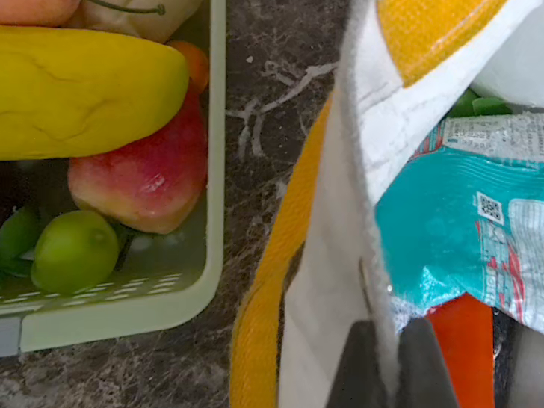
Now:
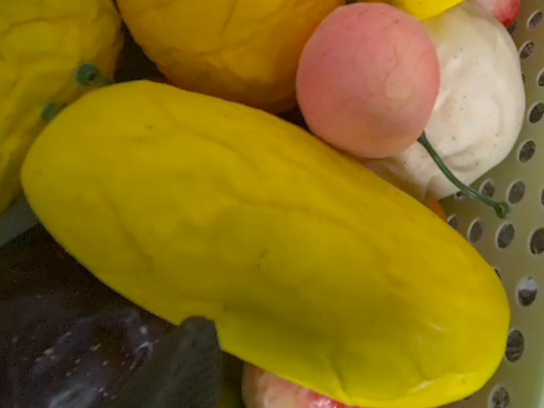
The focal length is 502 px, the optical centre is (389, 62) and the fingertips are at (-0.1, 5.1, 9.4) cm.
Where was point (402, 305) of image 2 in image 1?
[50, 75]
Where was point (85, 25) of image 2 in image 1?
out of view
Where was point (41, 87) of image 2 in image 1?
out of view
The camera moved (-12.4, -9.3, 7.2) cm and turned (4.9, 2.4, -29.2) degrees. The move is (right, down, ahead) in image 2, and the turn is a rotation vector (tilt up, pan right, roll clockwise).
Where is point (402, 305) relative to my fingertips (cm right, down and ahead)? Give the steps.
In image 1: (50, 75)
Lens distortion: small
Without the rotation = (50, 75) rotated by (-4.9, -2.4, 29.2) degrees = (50, -59)
Shift in y = -59 − 305 = -364 px
Pixels from centre = -59 − 62 = -121 px
Depth = (focal length × move down − pixels from centre × move ahead) / shift = (502 × (-9.3) − (-121) × 7.2) / (-364) = (-4668.6 − (-871.2)) / (-364) = -3797.4 / (-364) = 10.4 cm
Right of the camera ≈ 0.3 cm
Down from the camera ≈ 4.7 cm
Offset = (right, down, depth) − fingertips = (0.3, 4.7, 10.4) − (-0.1, 5.1, 9.4) = (0.4, -0.4, 1.0) cm
Between the fingers? maybe
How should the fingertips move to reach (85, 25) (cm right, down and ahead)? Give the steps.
In image 1: out of view, so can't triangulate
Depth ≈ 12.6 cm
Right of the camera = (x − centre x) × depth / focal length = (85 − 389) × 12.6 / 502 = -7.6 cm
Down from the camera = (y − centre y) × depth / focal length = (25 − 62) × 12.6 / 502 = -0.9 cm
Offset = (right, down, depth) − fingertips = (-7.6, -0.9, 12.6) − (-0.1, 5.1, 9.4) = (-7.5, -6.0, 3.2) cm
Between the fingers? no
